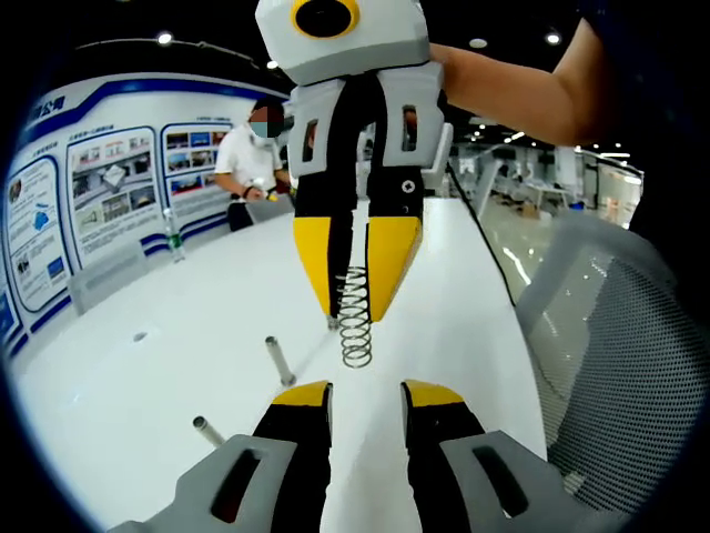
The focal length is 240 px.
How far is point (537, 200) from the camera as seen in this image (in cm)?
392.6

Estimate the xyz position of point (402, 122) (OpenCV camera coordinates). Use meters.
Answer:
(0.018, -0.066, 0.088)

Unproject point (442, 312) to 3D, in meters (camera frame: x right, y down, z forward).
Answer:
(0.110, 0.055, 0.306)

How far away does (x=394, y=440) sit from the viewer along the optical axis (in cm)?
14.9

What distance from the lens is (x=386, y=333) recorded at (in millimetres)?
278

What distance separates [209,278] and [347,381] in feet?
1.658

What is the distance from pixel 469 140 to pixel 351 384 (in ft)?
19.199

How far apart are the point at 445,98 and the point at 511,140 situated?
6244 millimetres

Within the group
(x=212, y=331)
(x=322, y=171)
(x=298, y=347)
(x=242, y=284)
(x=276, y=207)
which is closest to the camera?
(x=322, y=171)

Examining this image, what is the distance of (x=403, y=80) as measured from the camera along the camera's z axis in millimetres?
84

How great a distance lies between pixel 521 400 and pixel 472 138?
5.873 m

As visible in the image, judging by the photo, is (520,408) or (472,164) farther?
(472,164)

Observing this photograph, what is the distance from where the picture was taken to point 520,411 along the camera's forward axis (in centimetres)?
14.4

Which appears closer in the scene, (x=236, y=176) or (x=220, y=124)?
(x=236, y=176)

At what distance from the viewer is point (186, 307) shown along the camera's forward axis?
0.384 m

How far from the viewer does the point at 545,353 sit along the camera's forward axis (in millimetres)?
211

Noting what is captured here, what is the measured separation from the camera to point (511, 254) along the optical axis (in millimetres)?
2317
